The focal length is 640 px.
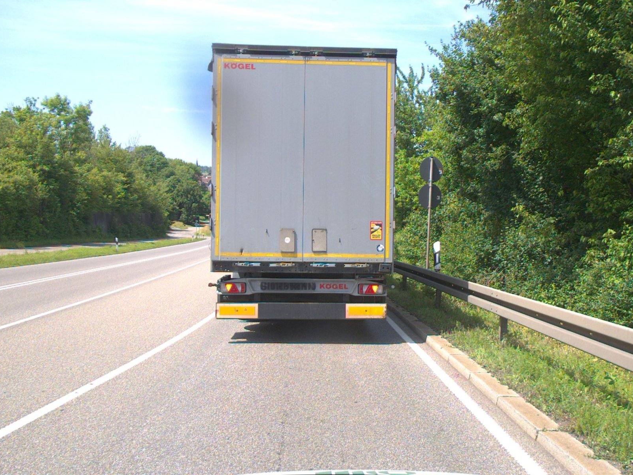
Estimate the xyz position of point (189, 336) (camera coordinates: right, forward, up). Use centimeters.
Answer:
(-187, 947, -139)

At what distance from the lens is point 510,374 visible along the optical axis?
6454mm

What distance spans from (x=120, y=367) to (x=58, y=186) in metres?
51.8

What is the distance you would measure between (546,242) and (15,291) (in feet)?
42.1

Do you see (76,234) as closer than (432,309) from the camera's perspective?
No

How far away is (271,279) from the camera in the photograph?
11084 mm

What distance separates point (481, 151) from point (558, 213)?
2354 millimetres

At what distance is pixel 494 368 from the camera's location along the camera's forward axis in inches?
269

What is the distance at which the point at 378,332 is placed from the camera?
362 inches

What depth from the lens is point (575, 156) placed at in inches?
504

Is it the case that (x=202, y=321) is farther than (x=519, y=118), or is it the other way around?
(x=519, y=118)

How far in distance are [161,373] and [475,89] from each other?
1094 cm

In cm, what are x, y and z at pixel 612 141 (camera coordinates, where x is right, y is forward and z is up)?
(470, 1002, 145)

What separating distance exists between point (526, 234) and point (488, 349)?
7205 millimetres

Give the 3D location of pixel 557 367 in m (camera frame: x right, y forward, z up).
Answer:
(2.49, 6.55, -1.28)

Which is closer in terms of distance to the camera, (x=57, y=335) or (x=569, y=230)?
(x=57, y=335)

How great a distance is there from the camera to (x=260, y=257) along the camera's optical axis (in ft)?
28.8

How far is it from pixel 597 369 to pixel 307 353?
349 centimetres

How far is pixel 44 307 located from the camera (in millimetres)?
12782

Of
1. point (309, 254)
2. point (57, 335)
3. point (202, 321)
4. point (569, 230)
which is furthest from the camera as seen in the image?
point (569, 230)

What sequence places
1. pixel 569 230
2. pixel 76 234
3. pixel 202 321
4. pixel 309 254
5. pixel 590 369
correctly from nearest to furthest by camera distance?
pixel 590 369
pixel 309 254
pixel 202 321
pixel 569 230
pixel 76 234

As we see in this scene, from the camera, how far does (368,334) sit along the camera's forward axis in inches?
372

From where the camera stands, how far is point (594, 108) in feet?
34.9
